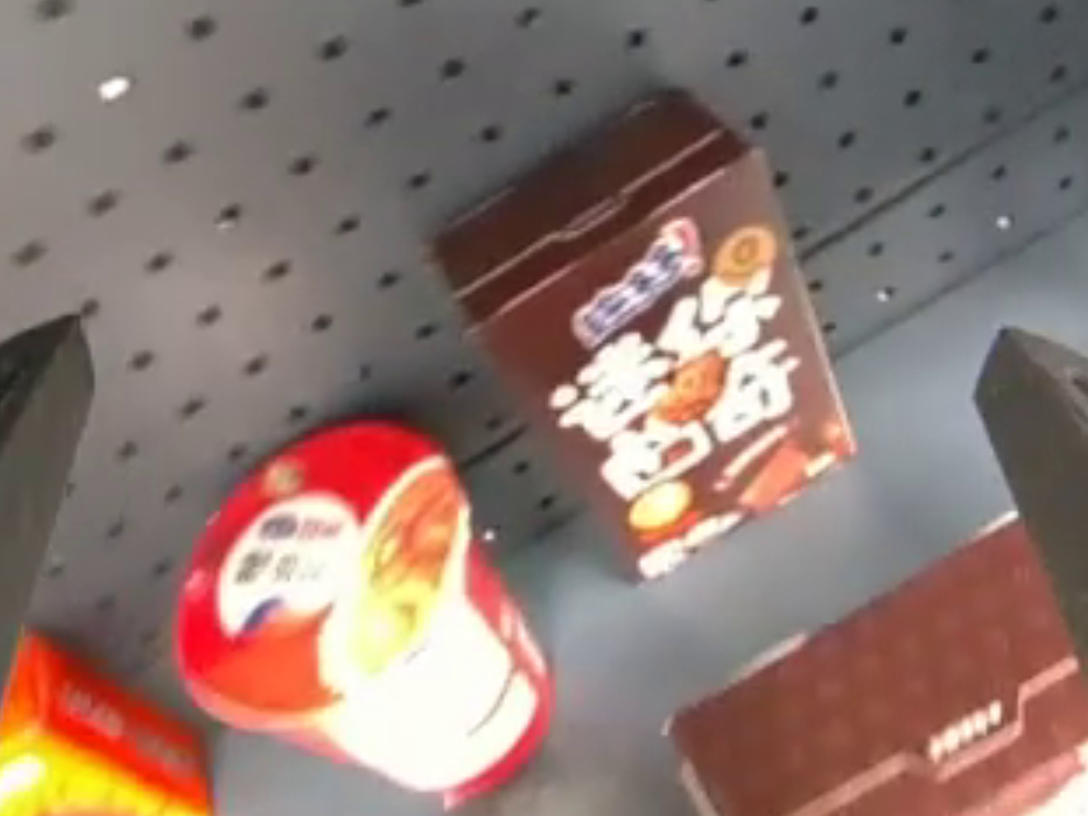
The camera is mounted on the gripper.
For a 0.08m opening, is the can at (355, 635) narrow enough? Yes or no?
No.
The can at (355, 635) — depth, in m?
0.329m.
